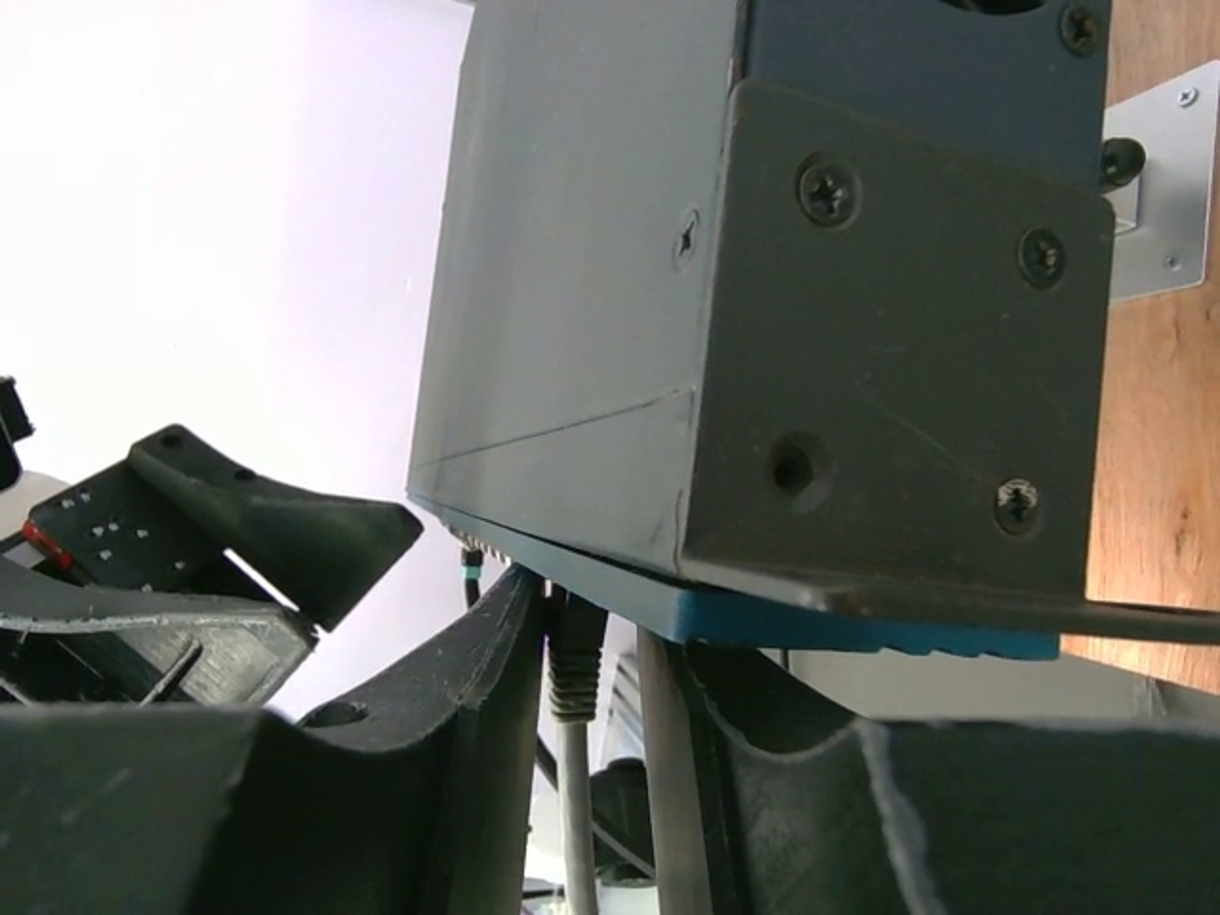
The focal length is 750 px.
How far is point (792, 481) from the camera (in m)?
0.06
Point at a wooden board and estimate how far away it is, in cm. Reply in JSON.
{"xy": [1154, 551], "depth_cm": 32.7}
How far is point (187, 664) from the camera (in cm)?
20.9
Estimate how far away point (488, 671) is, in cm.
8.7
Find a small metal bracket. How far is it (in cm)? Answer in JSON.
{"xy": [1163, 210], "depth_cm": 33.7}
